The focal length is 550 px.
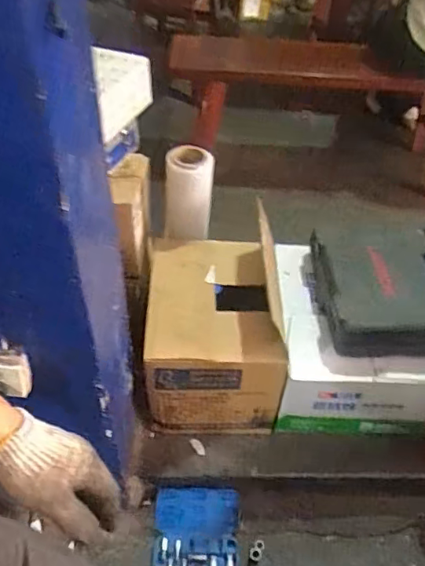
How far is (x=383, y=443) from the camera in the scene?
143.5 cm

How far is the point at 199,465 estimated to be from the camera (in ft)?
4.483

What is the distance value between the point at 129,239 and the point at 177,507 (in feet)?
2.265

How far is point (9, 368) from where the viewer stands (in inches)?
33.95

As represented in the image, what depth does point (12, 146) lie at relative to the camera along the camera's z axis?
2.063ft

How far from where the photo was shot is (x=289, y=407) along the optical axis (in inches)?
52.95

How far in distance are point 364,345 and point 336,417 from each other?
0.655ft

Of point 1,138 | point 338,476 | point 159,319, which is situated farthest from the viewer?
point 338,476

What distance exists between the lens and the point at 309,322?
1400 millimetres

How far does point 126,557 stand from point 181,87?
1.882 meters

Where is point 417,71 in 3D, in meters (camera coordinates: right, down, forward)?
(0.722, -0.737, 1.971)

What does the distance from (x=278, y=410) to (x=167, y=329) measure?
354mm

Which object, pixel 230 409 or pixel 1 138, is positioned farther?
pixel 230 409

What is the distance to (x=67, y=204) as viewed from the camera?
0.690 meters

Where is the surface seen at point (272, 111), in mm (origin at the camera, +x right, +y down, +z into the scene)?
(286, -805, 2659)

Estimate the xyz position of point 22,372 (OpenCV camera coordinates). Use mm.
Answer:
(-303, 145, 867)

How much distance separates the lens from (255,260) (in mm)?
1435

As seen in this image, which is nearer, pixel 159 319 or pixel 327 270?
pixel 159 319

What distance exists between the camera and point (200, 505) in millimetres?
1368

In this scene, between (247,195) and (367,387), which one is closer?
(367,387)

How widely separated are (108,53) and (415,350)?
1.032 metres

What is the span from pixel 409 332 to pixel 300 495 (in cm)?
51.0

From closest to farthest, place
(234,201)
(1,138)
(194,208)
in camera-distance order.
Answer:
(1,138) → (194,208) → (234,201)
